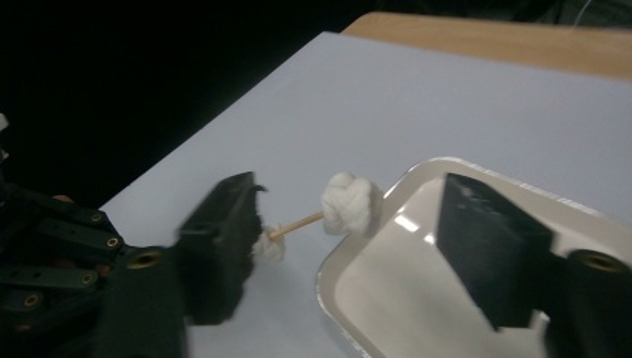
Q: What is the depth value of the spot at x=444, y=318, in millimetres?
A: about 196 millimetres
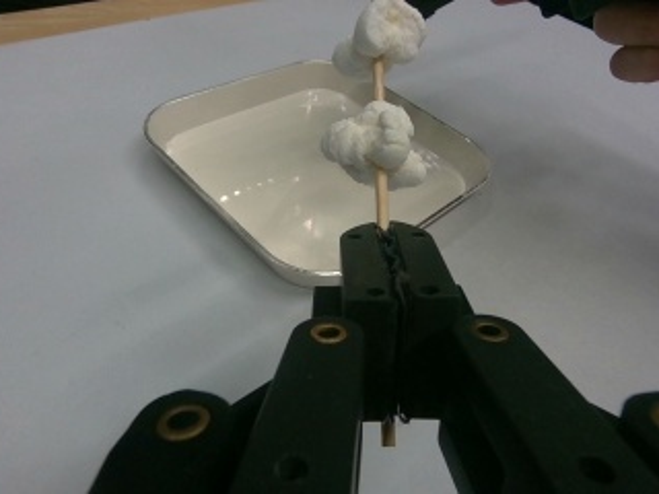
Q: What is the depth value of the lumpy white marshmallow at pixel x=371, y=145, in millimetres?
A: about 137 millimetres
